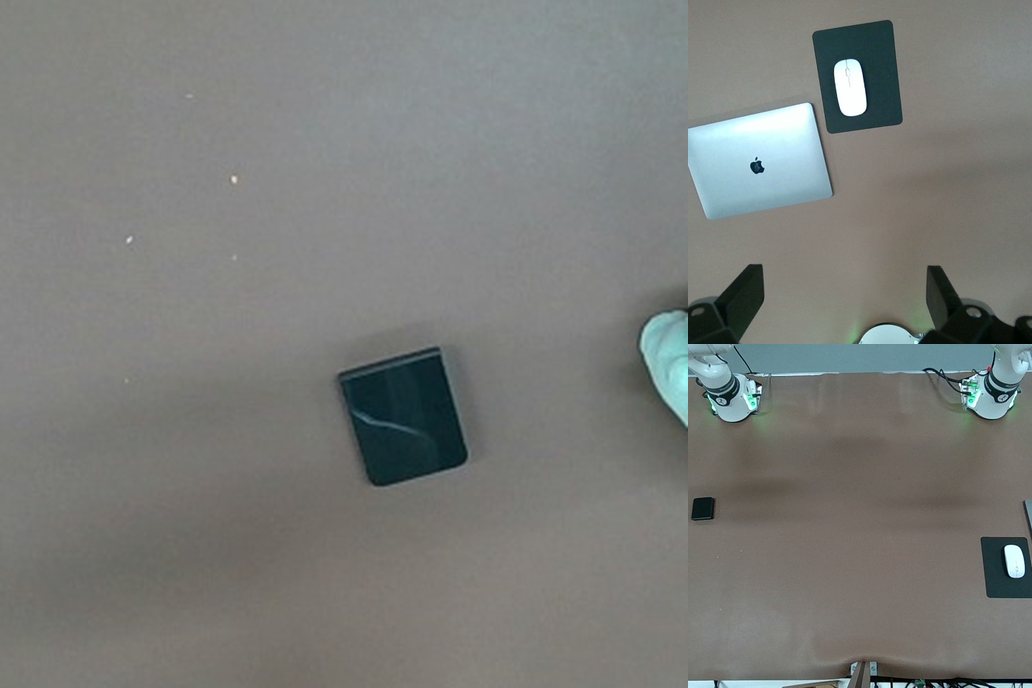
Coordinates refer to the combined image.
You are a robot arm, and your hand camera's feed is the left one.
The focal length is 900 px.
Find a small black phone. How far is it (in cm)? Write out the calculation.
Position in the image: (401, 418)
Edges: (388, 359), (419, 475)
Size in pixels = √((419 - 388)² + (475 - 359)²) = 120 px
Actual size ≈ 8.4 cm
Distance = focal length × actual size / size in pixels = 900 × 8.4 / 120 = 63.0 cm
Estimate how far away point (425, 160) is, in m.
0.58
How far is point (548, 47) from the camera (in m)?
0.56
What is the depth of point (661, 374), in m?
0.55
